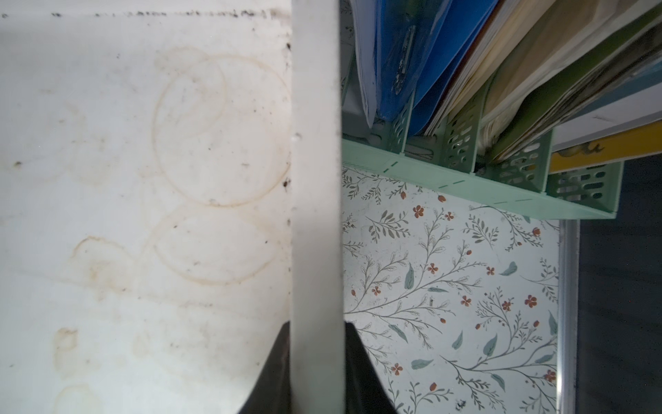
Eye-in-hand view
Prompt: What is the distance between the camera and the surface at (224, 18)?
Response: approximately 4.4 inches

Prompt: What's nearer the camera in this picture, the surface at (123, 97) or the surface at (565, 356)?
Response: the surface at (123, 97)

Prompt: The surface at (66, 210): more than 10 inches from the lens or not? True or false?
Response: false

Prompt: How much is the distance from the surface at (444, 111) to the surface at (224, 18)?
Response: approximately 10.1 inches

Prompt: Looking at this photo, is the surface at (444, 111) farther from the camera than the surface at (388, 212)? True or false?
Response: false

